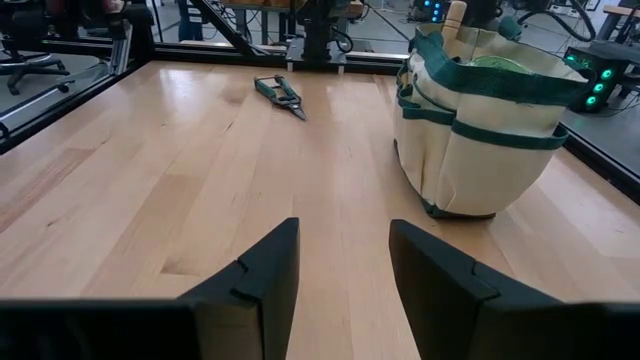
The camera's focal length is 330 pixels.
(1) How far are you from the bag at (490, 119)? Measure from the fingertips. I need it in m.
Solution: 0.188 meters.
